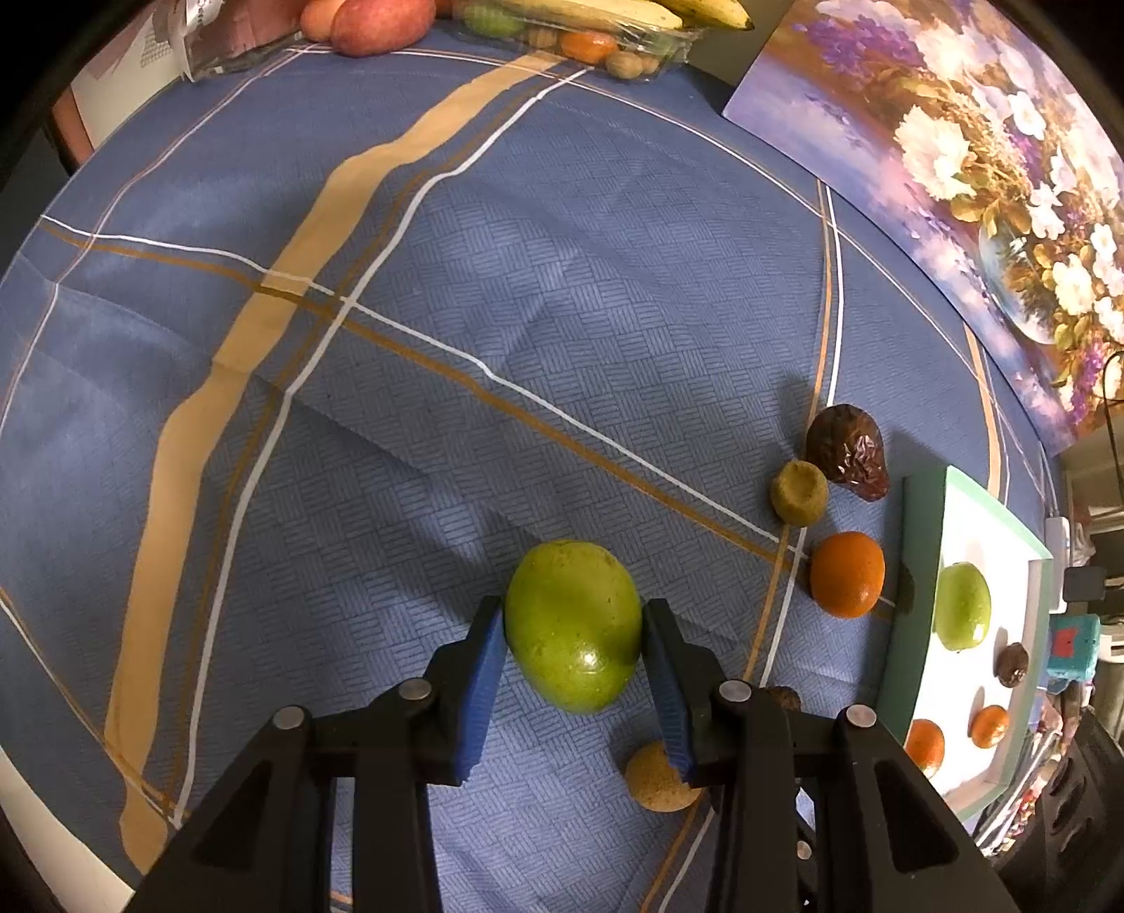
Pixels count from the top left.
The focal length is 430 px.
Taking depth into account, what's the distance between the orange at (848, 565) and the green fruit at (571, 607) (mm)? Just the number.
108
Which one's further back, the orange at (848, 565) or the green fruit at (571, 607)?
orange
How far off is the small tan fruit at (653, 781) from whoever took this picture (mm)? Just the number.
111
